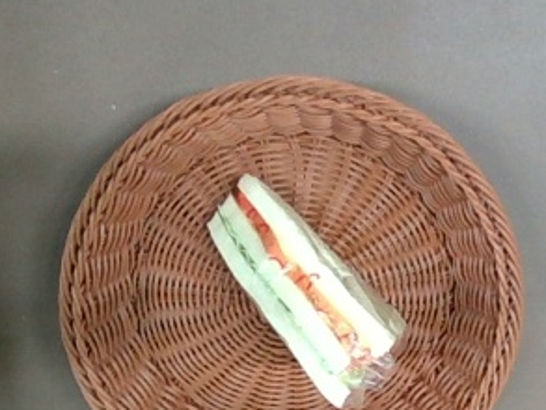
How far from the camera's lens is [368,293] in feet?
1.386

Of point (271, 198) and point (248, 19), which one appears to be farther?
point (248, 19)

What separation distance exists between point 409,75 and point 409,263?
124mm

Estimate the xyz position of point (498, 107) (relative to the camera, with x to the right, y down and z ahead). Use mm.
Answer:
(150, -64, 474)

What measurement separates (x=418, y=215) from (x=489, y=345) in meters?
0.097

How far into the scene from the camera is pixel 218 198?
1.568ft

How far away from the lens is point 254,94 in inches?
16.73

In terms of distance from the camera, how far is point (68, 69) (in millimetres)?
483

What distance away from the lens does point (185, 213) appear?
482 mm

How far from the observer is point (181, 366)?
0.502 meters

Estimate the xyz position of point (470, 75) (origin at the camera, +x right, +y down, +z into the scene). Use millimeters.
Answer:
(130, -84, 471)

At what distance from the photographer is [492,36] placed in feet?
1.530

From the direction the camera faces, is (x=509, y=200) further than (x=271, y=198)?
Yes

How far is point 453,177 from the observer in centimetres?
42.6

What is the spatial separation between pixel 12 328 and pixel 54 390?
54 mm

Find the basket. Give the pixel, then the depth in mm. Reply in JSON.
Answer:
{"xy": [155, 364], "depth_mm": 504}

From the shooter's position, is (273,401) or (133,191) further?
(273,401)

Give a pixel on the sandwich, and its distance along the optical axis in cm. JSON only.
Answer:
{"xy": [300, 289], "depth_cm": 40.6}

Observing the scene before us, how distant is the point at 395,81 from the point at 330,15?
59 millimetres
